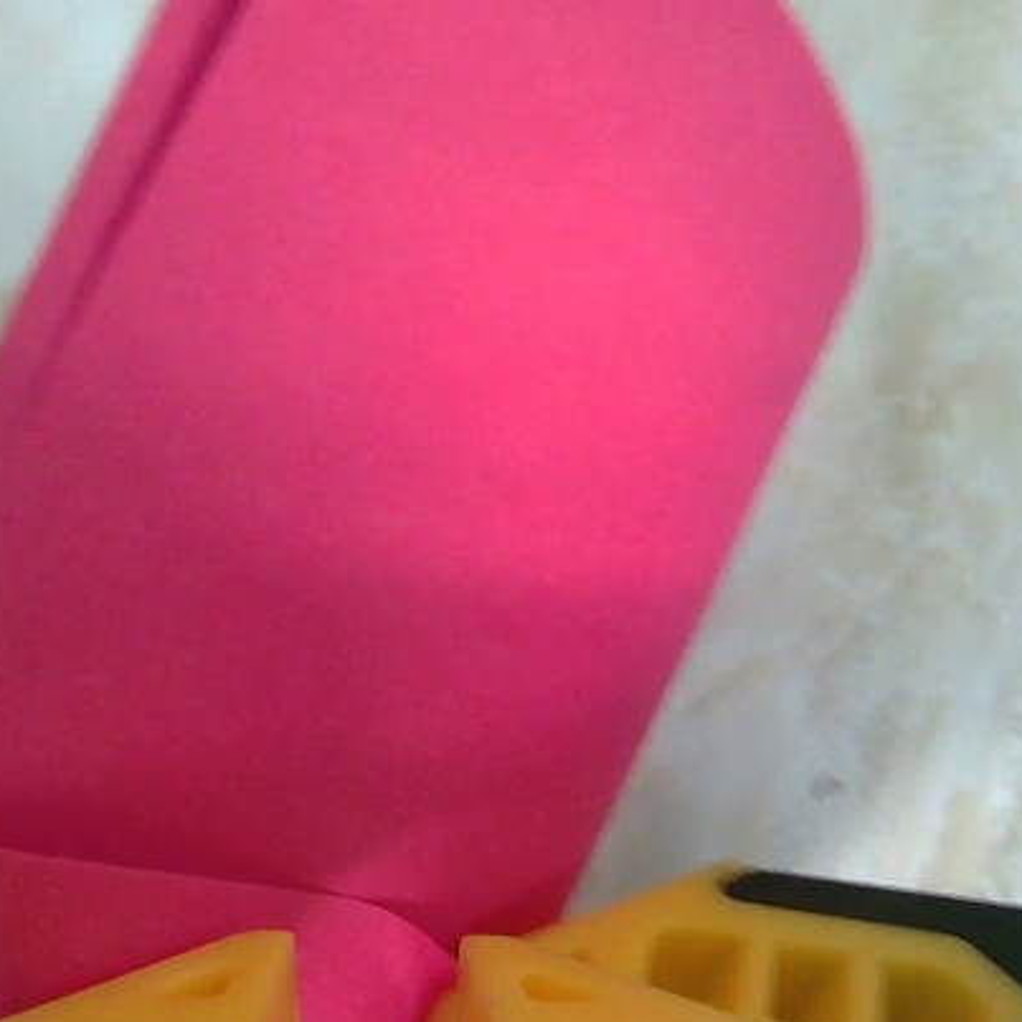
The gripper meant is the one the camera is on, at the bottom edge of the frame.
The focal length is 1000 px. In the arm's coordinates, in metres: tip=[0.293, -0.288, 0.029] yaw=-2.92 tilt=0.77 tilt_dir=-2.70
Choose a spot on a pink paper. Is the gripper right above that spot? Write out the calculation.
Pink paper: at (290, 607)
Going straight down, the gripper lands at: (299, 927)
Gap right in the image ~ -0.001 m
Gap up in the image ~ 0.034 m
Image right, in the arm's axes = (cos(yaw), sin(yaw)) = (cos(-2.92), sin(-2.92)) = (-0.976, -0.220)
Image up, in the arm's axes = (-sin(yaw), cos(yaw)) = (0.220, -0.976)
Move = gap right * image right + gap up * image up = -0.001 * (-0.976, -0.220) + 0.034 * (0.220, -0.976) = (0.008, -0.033) m
Goal = tip + move = (0.293, -0.288) + (0.008, -0.033) = (0.301, -0.321) m
Length of the move = sqrt(0.008**2 + (-0.033)**2) = 0.034 m
Lined up (within 0.02 m)? 0.034 >= 0.02, so no
